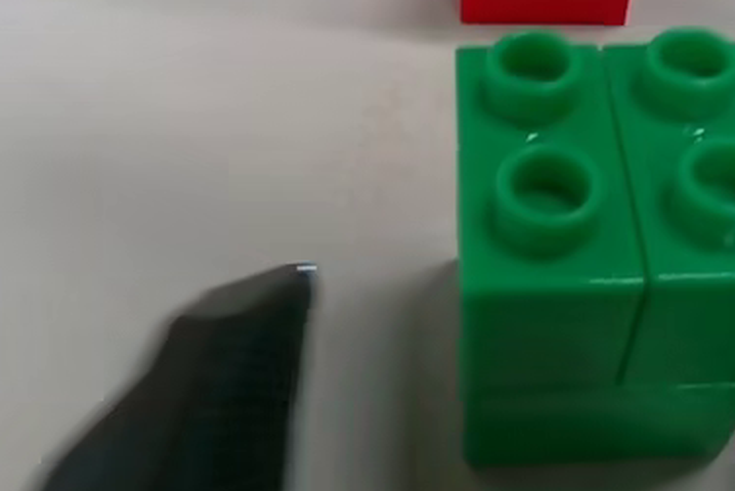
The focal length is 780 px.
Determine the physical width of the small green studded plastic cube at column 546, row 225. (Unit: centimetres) 1.6 cm
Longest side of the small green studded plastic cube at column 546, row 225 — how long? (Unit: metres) 0.037 m
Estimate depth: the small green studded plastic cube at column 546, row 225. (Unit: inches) 2.5 in
